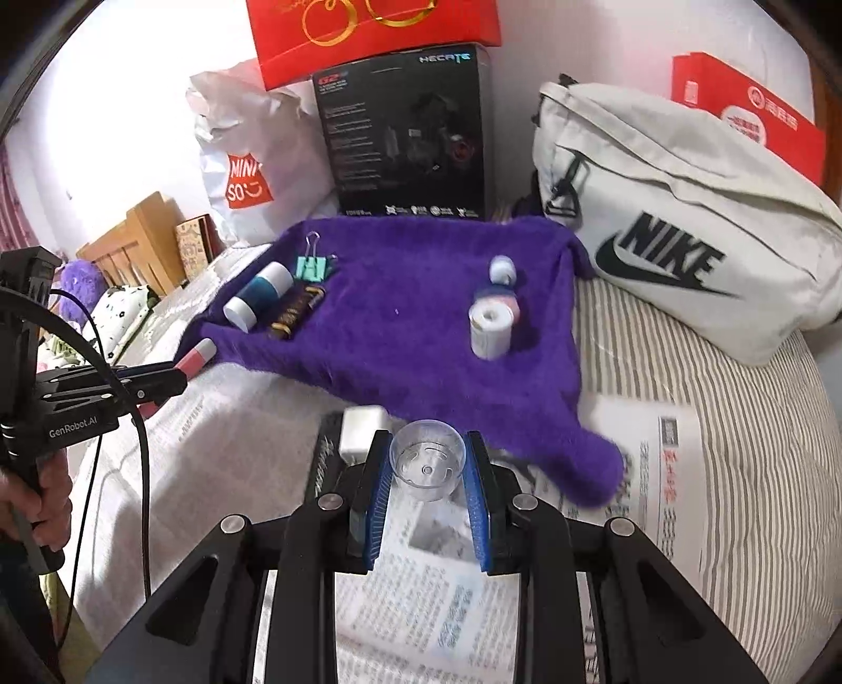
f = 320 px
- If the screen darkens row by row starting at the top, which of the newspaper at (425, 618) or the white roll at (492, 319) goes dark first?
- The white roll.
- If a photographer sorted just the newspaper at (425, 618) and the white roll at (492, 319) into near and far layers, would the white roll at (492, 319) go in the foreground or the background?
- The background.
- Suppose one were moved onto the camera's line of sight to the other, both keeping their distances. Which of the newspaper at (425, 618) or the white roll at (492, 319) would be blocked?
- The white roll.
- Treated as a south-up map, would the white roll at (492, 319) lie to the north of the newspaper at (425, 618)?
- No.
